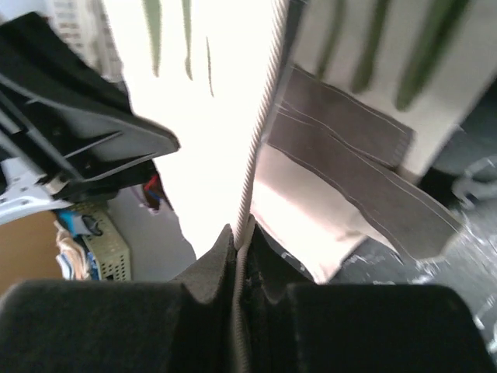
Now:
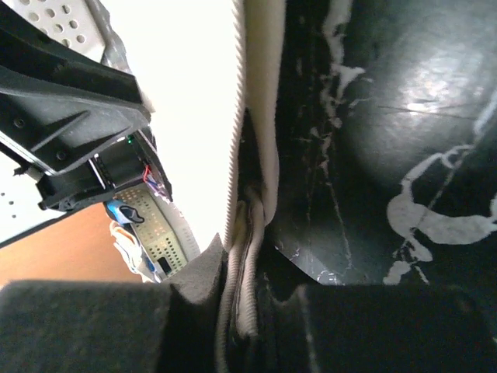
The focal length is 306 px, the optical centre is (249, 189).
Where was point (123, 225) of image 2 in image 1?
[75, 237]
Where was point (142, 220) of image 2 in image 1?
[100, 233]
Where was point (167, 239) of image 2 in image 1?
[121, 257]
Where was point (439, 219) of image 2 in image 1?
[480, 185]
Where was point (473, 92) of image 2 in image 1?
out of view
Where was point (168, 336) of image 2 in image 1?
on the gripper
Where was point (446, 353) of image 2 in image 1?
on the gripper
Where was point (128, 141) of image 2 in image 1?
hidden
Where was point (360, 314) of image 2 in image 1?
on the gripper
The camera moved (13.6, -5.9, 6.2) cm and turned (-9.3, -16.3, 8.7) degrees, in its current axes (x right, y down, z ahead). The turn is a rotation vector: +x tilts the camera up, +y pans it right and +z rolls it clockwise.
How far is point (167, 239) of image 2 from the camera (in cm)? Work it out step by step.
In image 1: (121, 257)
Lens distortion: small
Corrected for the turn = (121, 257) rotated by (9.3, 16.3, -8.7) degrees = (223, 214)
Parallax in x = 223 − 167 = 56 px
Pixels from centre = 223 − 249 = -26 px
Depth = (focal length × move right − pixels from centre × move ahead) / parallax = (306 × 13.6 − (-26) × 6.2) / 56 = (4161.6 − (-161.2)) / 56 = 4322.8 / 56 = 77.2 cm
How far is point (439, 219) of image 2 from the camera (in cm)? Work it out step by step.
In image 1: (480, 185)
Lens distortion: small
Corrected for the turn = (480, 185) rotated by (9.3, 16.3, -8.7) degrees = (662, 68)
Parallax in x = 662 − 439 = 223 px
Pixels from centre = 662 − 249 = 413 px
Depth = (focal length × move right − pixels from centre × move ahead) / parallax = (306 × 13.6 − 413 × 6.2) / 223 = (4161.6 − 2560.6) / 223 = 1601 / 223 = 7.2 cm
